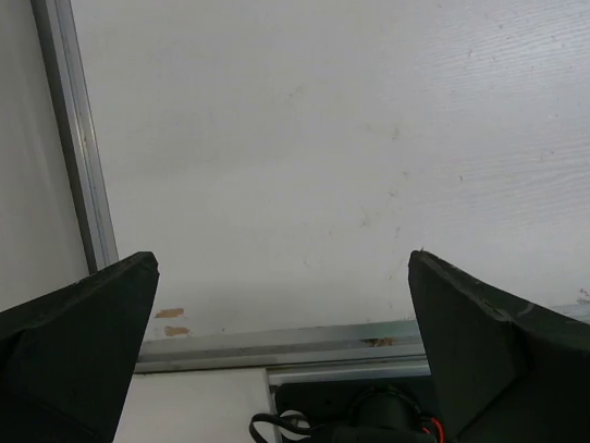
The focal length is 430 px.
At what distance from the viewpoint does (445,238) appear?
35.4 centimetres

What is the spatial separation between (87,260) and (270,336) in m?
0.217

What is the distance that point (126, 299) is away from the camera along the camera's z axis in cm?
12.6

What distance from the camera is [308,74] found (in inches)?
14.27

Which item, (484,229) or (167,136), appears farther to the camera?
(167,136)

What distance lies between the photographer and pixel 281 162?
377 mm

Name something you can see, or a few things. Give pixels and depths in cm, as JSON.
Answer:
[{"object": "metal rail", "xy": [271, 345], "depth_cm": 40.1}]

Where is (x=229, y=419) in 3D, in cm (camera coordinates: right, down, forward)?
(-6.4, 19.2, 41.5)

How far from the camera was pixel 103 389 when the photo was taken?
11.2cm

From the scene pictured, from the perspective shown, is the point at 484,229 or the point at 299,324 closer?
the point at 484,229

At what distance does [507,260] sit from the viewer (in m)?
0.347

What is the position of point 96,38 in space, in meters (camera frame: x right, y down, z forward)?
(-0.190, -0.175, 0.401)

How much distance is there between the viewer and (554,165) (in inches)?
12.97

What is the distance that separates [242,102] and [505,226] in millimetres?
247

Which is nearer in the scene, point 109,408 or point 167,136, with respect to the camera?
point 109,408

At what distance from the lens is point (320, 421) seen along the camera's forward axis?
1.306 feet

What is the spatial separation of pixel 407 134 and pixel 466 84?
59 millimetres

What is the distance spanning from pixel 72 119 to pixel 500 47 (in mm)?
397
